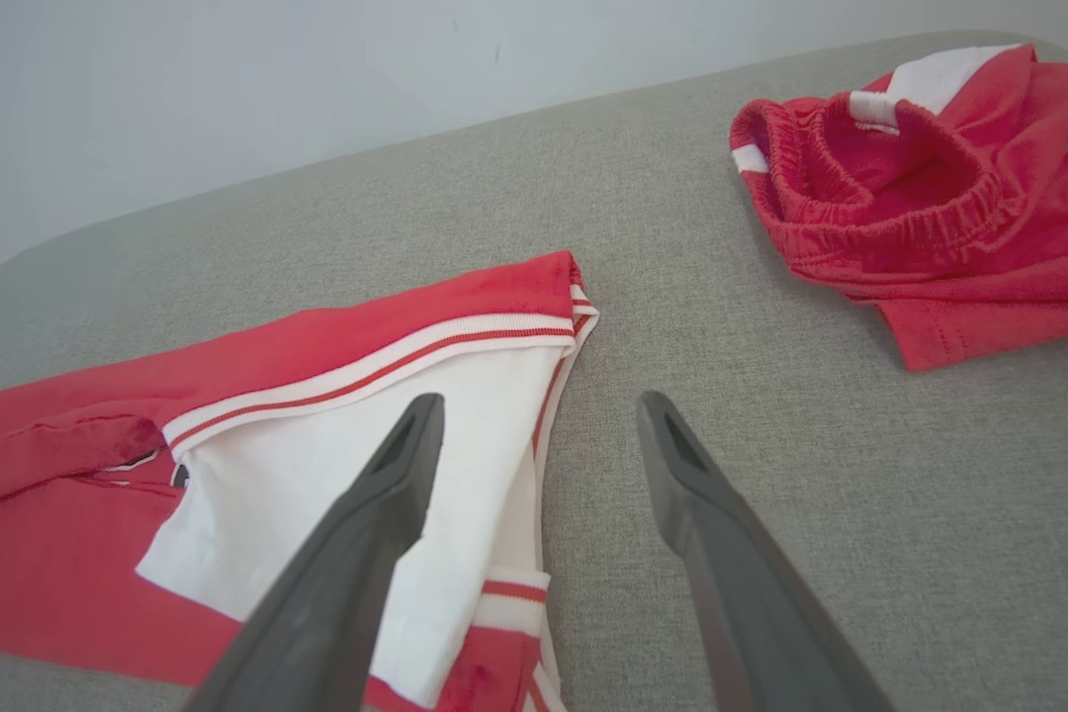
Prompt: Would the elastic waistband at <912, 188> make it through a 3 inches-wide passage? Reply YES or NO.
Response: NO.

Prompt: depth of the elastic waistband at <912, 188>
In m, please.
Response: 0.188 metres.

